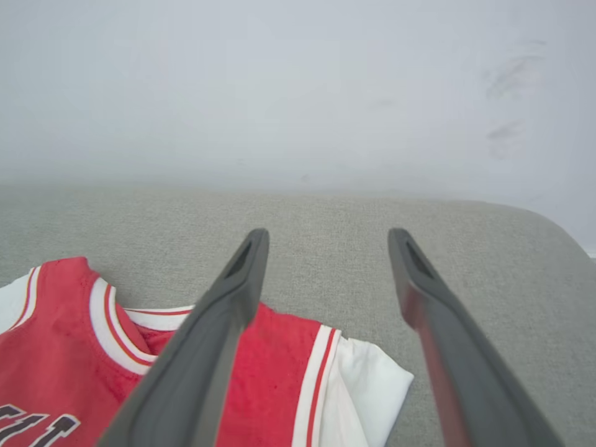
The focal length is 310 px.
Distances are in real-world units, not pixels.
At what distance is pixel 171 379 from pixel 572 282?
38.5 centimetres

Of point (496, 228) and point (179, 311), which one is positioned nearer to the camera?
point (179, 311)

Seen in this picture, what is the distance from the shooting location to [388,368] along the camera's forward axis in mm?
230

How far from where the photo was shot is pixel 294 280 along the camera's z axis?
30.1 cm

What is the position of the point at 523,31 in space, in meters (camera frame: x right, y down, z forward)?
(0.316, -0.272, 0.388)

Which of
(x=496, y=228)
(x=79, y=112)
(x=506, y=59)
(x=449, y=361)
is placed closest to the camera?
(x=449, y=361)

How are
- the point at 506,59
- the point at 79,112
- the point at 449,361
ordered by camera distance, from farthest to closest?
the point at 79,112, the point at 506,59, the point at 449,361

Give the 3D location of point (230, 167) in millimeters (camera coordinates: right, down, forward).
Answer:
(-132, -112, 616)

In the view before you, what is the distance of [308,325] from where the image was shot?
0.259 meters

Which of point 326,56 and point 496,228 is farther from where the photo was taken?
point 326,56

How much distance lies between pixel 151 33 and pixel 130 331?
17.47 inches

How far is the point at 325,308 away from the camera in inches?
10.84

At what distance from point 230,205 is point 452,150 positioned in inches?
15.63

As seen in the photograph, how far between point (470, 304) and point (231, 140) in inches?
18.71

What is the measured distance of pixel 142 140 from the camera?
0.604 metres

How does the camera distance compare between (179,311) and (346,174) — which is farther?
(346,174)

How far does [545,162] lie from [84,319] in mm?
699

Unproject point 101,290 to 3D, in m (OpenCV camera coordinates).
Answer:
(-0.170, 0.058, 0.276)

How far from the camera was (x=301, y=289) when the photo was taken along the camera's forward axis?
11.53 inches

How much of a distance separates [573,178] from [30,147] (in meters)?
1.085

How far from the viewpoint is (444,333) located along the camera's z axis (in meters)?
0.069

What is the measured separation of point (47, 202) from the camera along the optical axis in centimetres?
44.4

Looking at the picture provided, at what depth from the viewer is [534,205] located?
0.569 meters
